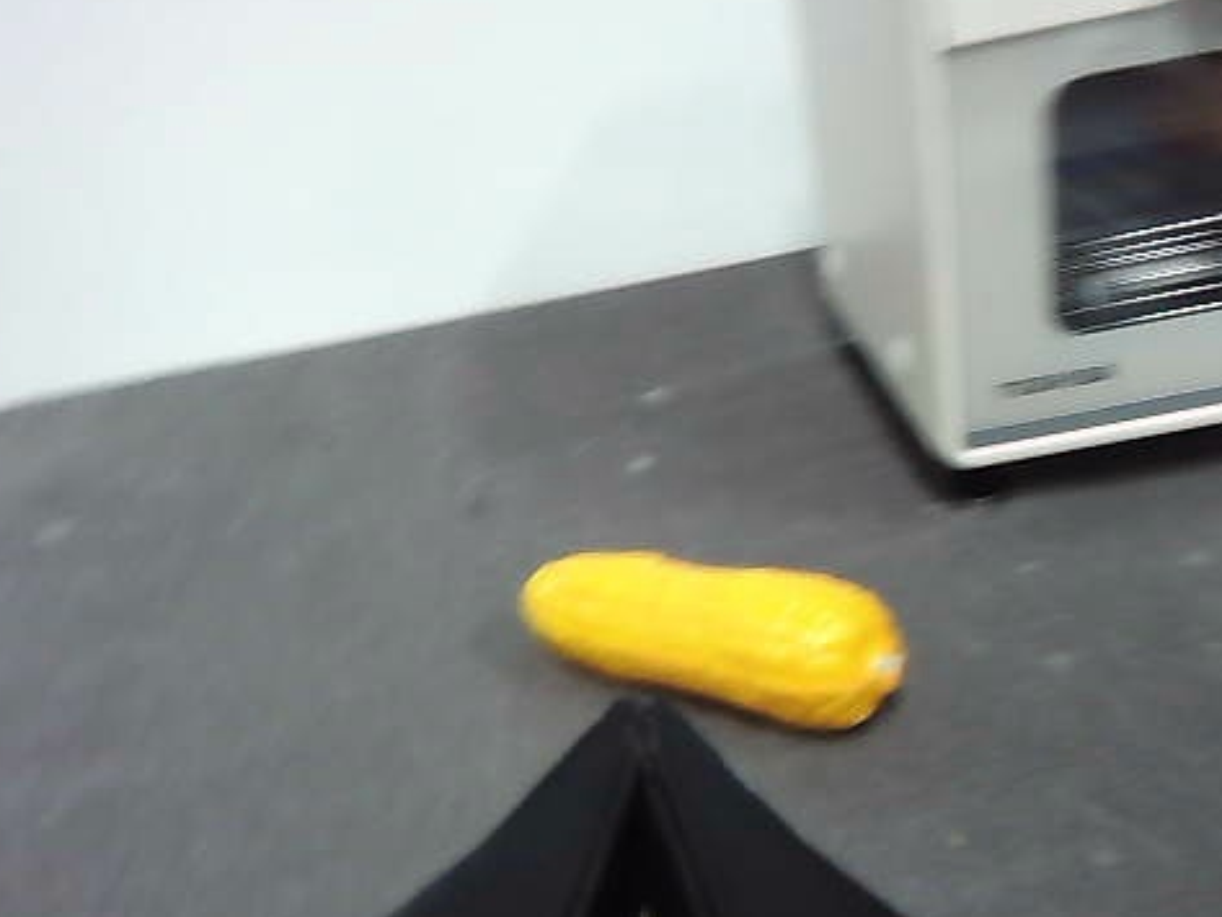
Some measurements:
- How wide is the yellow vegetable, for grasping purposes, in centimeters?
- 4.2 cm
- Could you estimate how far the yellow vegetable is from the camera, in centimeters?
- 35.2 cm
